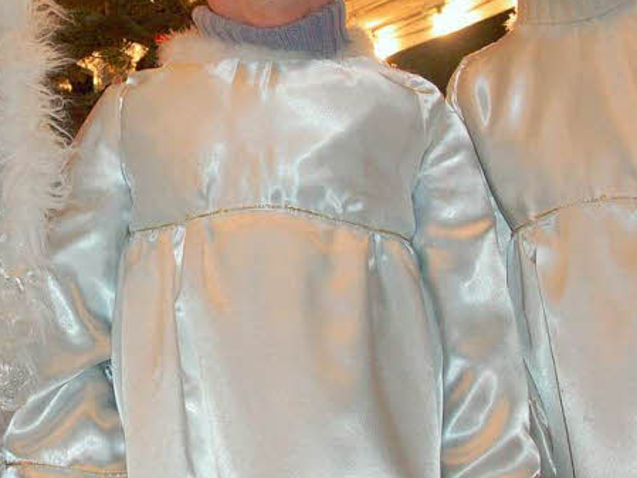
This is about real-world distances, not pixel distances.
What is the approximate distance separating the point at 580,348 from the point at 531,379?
126 mm

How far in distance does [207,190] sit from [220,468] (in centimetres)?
49

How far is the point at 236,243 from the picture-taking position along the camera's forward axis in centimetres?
176

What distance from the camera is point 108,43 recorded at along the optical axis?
9.54ft

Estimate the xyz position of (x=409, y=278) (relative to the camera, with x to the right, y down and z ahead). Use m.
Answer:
(0.16, 0.07, 1.85)

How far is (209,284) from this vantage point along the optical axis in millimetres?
1744

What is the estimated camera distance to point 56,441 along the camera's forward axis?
1.73 metres

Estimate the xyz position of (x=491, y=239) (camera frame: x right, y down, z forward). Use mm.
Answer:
(324, -4, 1943)

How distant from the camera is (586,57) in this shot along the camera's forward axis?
202cm

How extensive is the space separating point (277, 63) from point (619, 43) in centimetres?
68

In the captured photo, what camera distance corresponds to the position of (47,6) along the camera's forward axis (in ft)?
6.82

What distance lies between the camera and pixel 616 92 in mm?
1971

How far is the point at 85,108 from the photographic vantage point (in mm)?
3063

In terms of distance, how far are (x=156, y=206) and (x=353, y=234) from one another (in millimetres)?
372

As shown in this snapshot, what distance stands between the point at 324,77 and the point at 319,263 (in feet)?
1.20

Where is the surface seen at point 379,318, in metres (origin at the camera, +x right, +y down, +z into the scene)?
(0.10, 0.14, 1.79)

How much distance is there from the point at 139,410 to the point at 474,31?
5961 mm

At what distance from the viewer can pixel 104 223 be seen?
1.86 metres
